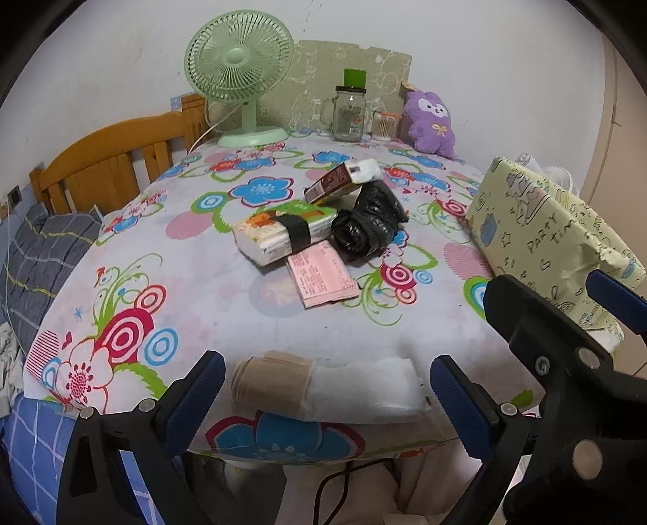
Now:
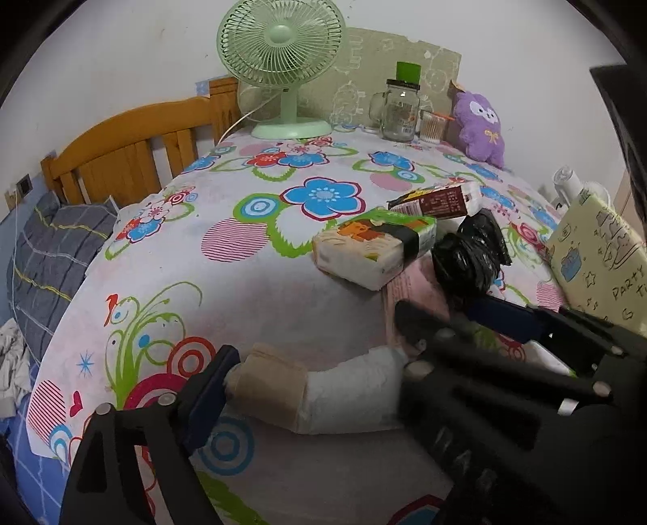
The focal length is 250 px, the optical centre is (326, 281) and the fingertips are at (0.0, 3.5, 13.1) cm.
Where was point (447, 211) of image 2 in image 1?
[338, 184]
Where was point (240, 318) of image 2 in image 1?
[184, 271]
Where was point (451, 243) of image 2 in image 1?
[344, 218]
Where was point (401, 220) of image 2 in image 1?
[299, 211]
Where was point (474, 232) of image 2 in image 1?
[368, 202]
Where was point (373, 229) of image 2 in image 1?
[272, 218]
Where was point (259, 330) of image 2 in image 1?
[194, 277]
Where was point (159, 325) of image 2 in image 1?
[133, 281]
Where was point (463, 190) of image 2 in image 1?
[348, 164]
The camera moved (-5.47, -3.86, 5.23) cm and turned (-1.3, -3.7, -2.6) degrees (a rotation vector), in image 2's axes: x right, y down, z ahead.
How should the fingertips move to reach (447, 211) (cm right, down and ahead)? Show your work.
Match in image 1: (338, 184)
Lens distortion: too large to triangulate
Depth by eye ~ 15.7 cm
Right of the camera ~ 8.6 cm
Down from the camera ~ -5.0 cm
Offset = (right, down, depth) - fingertips = (8.6, -5.0, 15.7) - (0.0, 3.5, 13.1) = (8.6, -8.5, 2.6) cm
Would closing now pinch that exact spot? no
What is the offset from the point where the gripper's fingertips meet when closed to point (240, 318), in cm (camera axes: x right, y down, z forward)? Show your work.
Match in image 1: (184, 271)
Lens distortion: too large to triangulate
Depth by eye ~ 13.5 cm
Right of the camera ~ -4.9 cm
Down from the camera ~ 2.1 cm
Offset = (right, down, depth) - fingertips = (-4.9, 2.1, 13.5) - (0.0, 3.5, 13.1) = (-4.9, -1.4, 0.4) cm
Would closing now pinch that exact spot? maybe
